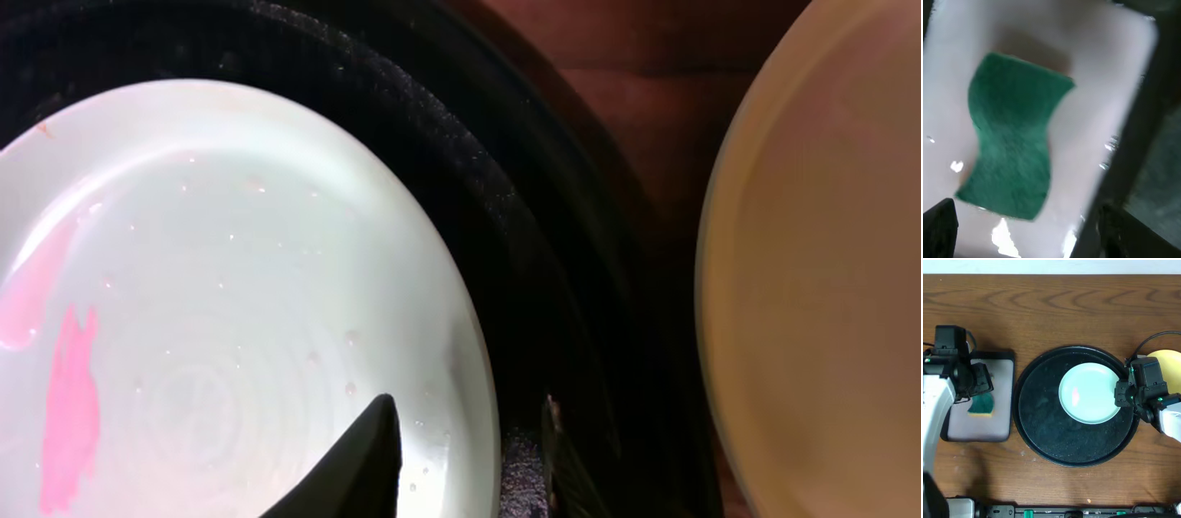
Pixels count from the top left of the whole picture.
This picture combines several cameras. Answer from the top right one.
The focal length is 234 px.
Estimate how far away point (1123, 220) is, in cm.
7.4
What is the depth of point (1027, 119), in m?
0.165
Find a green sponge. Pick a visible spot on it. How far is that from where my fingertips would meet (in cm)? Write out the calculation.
Where the fingertips would meet: at (1025, 211), depth ≈ 9.5 cm
Green sponge: at (1011, 143), depth ≈ 16.9 cm
Ahead = object depth − fingertip depth = 16.9 − 9.5 = 7.4 cm
Right of the fingertips ≈ -1.1 cm
Down from the fingertips ≈ -2.3 cm
Distance = √(ahead² + right² + down²) = √(7.4² + (-1.1)² + (-2.3)²) = 7.8 cm
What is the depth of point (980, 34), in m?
0.176
